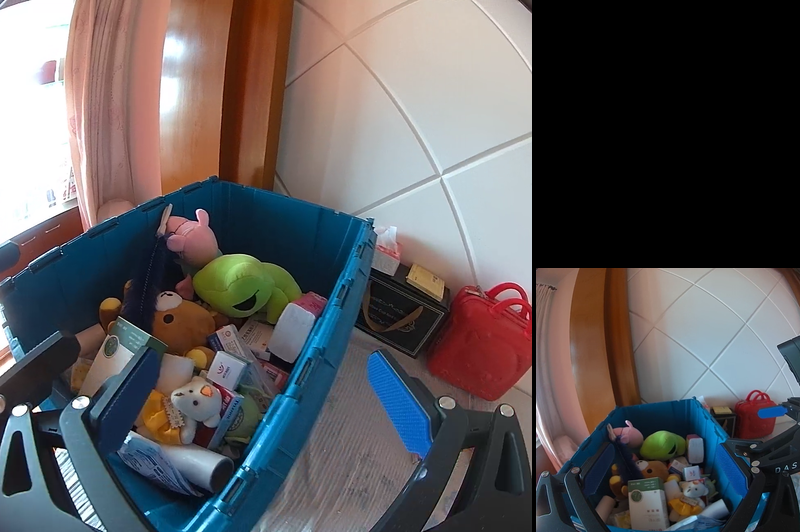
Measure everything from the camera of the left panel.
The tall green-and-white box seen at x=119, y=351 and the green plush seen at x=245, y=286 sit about 7.8 inches from each other.
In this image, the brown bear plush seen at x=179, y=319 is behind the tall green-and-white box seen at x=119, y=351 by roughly 3.0 inches.
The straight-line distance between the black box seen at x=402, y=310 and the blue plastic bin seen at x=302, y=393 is 18.3 inches.
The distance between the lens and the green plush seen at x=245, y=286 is 14.3 inches.
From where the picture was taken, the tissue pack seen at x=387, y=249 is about 20.7 inches away.
